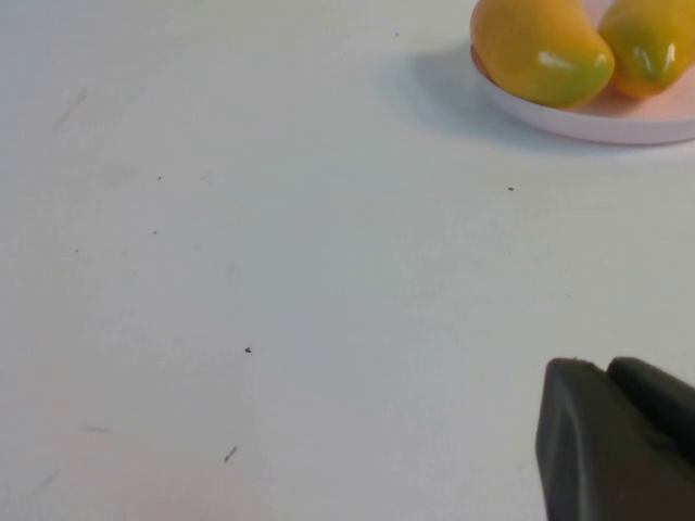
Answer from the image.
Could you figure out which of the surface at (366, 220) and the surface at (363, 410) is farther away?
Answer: The surface at (366, 220)
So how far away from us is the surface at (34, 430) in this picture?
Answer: 234mm
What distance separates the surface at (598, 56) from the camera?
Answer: 345mm
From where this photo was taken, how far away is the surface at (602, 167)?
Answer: 310mm
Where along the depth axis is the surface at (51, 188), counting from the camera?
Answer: 348mm
